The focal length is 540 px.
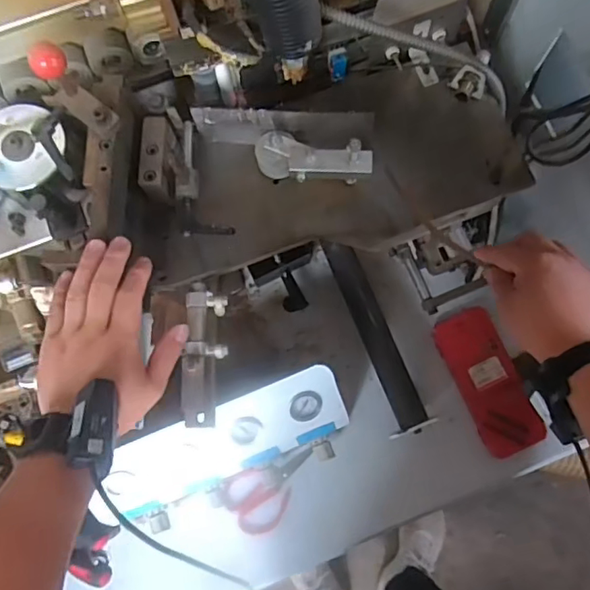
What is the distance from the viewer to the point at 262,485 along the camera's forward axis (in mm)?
846

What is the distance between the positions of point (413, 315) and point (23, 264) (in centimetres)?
59.5

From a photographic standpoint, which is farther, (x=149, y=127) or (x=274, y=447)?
(x=274, y=447)

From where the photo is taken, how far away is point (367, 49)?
2.141 feet

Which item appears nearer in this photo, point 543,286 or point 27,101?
point 543,286

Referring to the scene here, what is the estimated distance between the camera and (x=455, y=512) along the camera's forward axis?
56.48 inches

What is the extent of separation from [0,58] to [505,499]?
1420 millimetres

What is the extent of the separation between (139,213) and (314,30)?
10.68 inches

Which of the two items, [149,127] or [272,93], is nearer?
[149,127]

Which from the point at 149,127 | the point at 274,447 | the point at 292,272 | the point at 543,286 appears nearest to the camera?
the point at 543,286

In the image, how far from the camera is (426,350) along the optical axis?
91.9 centimetres

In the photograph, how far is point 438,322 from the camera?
918 millimetres

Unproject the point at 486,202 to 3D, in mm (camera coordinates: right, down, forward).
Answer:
(236, -114, 657)

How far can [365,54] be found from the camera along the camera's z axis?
654 mm

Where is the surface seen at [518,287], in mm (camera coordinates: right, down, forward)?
(213, -7, 505)

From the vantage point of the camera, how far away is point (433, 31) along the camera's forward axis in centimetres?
64.1

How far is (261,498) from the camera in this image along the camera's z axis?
85.7 cm

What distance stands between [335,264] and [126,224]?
0.380 meters

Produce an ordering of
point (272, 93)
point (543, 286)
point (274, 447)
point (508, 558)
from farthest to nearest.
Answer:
1. point (508, 558)
2. point (274, 447)
3. point (272, 93)
4. point (543, 286)

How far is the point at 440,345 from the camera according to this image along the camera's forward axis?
0.918 metres

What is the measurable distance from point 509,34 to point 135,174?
48.8 cm

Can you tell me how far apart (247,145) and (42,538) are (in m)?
0.450

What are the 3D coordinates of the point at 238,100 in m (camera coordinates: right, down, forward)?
(-0.070, -0.241, 0.673)
